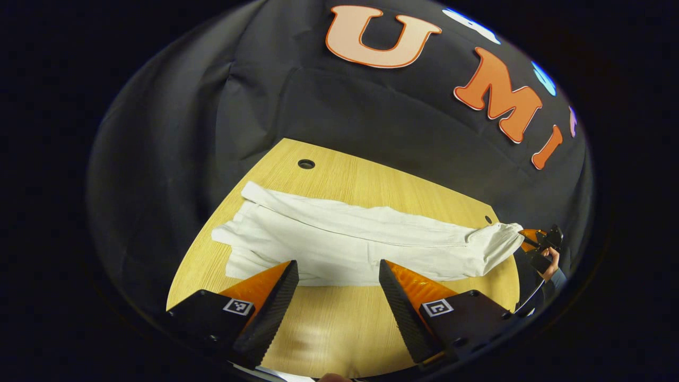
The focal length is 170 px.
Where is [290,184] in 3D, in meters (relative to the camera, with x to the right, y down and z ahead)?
(-0.127, -0.028, 0.429)

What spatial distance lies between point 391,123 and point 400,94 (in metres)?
0.116

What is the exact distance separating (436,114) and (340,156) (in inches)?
14.92

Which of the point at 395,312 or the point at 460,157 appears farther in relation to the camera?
the point at 460,157

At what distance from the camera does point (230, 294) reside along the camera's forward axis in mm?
71

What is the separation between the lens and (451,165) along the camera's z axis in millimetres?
548

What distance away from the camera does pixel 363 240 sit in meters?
0.341

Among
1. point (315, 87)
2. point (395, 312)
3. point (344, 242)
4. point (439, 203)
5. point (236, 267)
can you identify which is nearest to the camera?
point (395, 312)

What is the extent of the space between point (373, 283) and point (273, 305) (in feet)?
0.812

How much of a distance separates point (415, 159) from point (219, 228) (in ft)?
2.069

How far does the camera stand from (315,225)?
337 mm

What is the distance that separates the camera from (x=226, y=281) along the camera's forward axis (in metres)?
0.196

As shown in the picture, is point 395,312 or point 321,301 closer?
point 395,312

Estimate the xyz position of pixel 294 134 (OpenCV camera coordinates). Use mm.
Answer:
(-166, -254, 582)

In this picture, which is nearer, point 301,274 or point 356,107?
point 301,274

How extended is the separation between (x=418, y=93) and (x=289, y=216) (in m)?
0.505

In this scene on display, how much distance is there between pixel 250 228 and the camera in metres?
0.282

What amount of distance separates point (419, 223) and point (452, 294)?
1.279 feet

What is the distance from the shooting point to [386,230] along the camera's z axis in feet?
1.228

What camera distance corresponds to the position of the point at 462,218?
0.517 meters

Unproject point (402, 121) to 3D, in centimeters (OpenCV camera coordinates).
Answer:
(20.1, -26.0, 46.4)

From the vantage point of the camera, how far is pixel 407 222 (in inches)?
16.38

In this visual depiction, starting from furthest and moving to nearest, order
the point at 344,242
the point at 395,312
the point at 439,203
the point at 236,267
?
the point at 439,203, the point at 344,242, the point at 236,267, the point at 395,312
